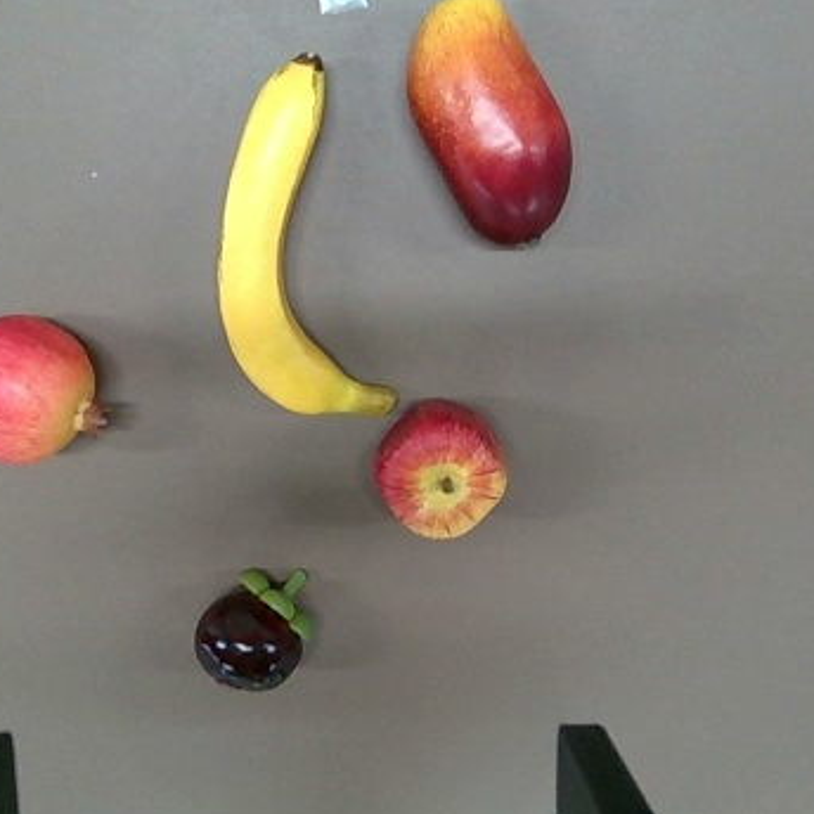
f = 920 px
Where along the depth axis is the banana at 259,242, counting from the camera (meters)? 0.457 m
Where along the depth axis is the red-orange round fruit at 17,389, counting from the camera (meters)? 0.453 m
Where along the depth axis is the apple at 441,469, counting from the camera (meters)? 0.463 m
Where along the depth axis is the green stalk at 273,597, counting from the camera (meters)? 0.521 m
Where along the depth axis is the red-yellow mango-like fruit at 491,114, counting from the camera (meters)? 0.421 m
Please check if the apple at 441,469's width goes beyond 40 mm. Yes
